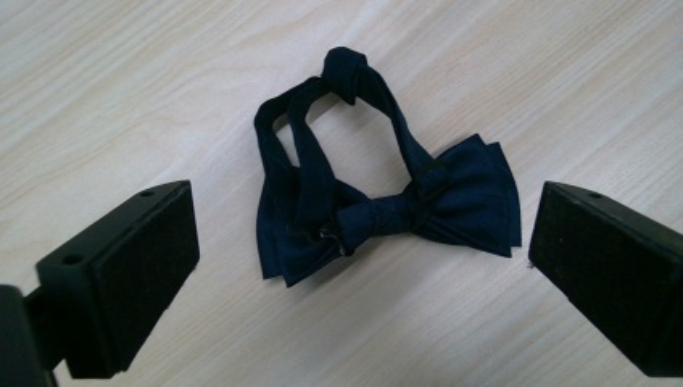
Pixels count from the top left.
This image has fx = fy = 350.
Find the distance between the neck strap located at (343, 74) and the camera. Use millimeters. 147 millimeters.
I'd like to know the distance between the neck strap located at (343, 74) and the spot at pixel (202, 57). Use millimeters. 81 millimeters.
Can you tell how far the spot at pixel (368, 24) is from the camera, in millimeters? 176 millimeters.
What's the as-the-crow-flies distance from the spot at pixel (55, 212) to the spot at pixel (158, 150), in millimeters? 59 millimeters.
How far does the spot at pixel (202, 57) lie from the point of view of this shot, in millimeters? 178 millimeters.
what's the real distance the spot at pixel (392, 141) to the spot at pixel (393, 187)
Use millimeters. 23 millimeters.
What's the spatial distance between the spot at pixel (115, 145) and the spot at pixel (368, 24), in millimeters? 141 millimeters.
